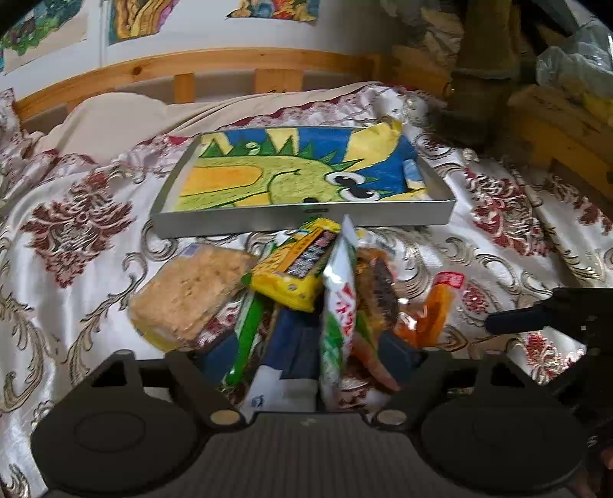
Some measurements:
**Question:** Estimate depth: the patterned bedspread at (x=76, y=229). (Unit: centimetres) Format: JSON
**Answer:** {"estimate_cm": 26.9}

**Question:** Check which of the spot at (x=458, y=280) and the spot at (x=381, y=203) is farther from the camera. Format: JSON
**Answer:** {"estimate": "spot at (x=381, y=203)"}

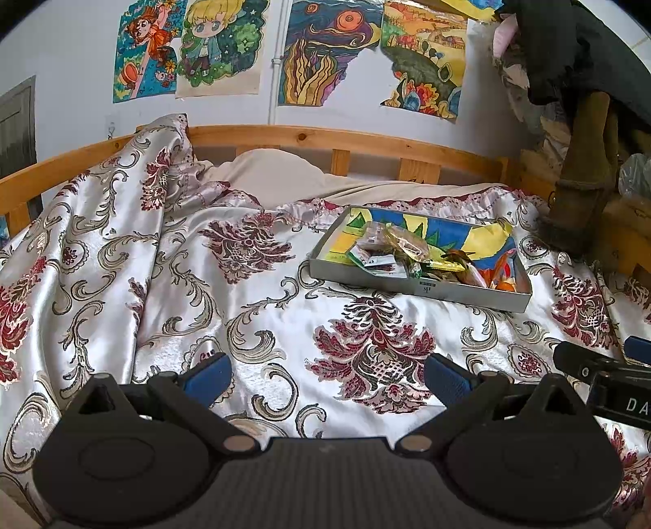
**Question:** Estimate depth: the bedspread at (x=261, y=309). (Unit: centimetres) Format: JSON
**Answer:** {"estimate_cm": 37.7}

**Question:** Check which of the spot at (x=301, y=276) and the wooden rail at (x=366, y=145) is farther from the camera. Format: JSON
**Answer:** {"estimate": "wooden rail at (x=366, y=145)"}

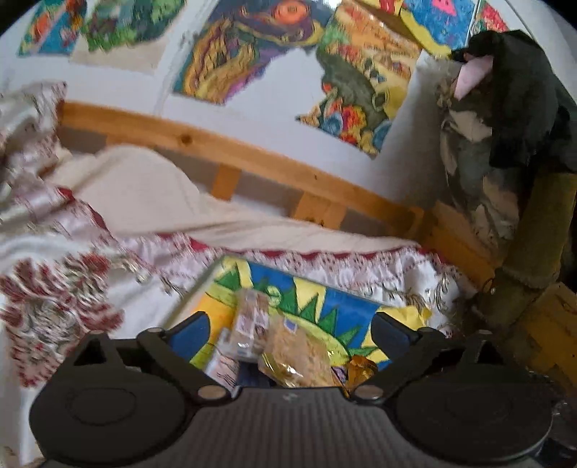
**Question:** Estimate depth: the wooden bed rail at (x=274, y=169). (Unit: centimetres) Format: JSON
**Answer:** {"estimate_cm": 53.7}

**Question:** Check which of the spot at (x=301, y=336) and the cream pillow at (x=144, y=194) is farther from the camera. Format: JSON
**Answer:** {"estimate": "cream pillow at (x=144, y=194)"}

